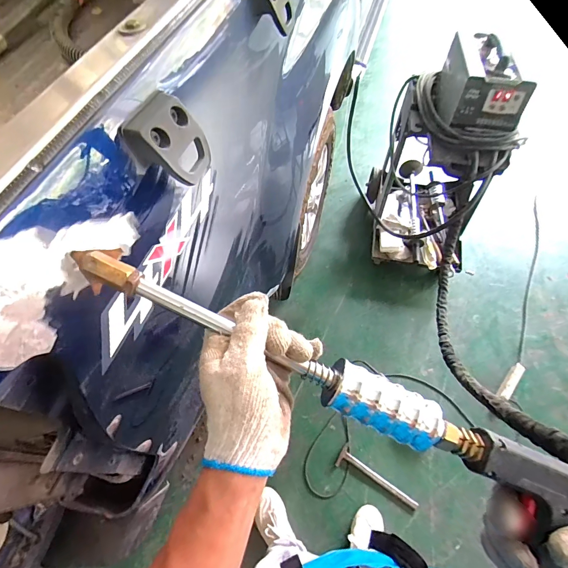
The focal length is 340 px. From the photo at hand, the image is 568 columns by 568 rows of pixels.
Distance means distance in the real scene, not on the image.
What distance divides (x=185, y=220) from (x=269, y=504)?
112.5 cm

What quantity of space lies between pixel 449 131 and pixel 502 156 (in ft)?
0.558

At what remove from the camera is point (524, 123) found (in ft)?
5.363

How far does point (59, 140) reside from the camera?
283 mm

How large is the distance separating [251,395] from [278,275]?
2.379 ft

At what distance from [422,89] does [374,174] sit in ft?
1.739

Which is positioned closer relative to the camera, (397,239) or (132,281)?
(132,281)

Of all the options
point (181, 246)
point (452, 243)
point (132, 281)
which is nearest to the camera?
point (132, 281)

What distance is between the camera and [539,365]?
4.648 ft

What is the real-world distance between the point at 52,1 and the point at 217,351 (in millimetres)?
1583

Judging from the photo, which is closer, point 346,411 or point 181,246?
point 346,411

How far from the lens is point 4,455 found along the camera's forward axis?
0.435m

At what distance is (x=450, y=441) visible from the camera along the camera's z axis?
12.06 inches

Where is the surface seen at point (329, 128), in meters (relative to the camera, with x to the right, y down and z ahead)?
(0.160, -0.553, 1.214)

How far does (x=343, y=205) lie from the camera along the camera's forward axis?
1770 mm

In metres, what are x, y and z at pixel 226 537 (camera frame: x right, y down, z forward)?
(-0.042, 0.185, 0.251)

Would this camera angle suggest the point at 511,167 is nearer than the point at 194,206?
No

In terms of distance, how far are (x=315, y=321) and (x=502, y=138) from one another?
954 mm

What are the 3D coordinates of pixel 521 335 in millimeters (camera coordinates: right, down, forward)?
(1017, 219, 1466)

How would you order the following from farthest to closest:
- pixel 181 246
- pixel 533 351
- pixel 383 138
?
pixel 383 138 > pixel 533 351 > pixel 181 246

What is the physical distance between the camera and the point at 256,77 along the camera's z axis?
546 millimetres

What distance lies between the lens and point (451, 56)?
41.46 inches

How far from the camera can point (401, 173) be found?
1705 millimetres
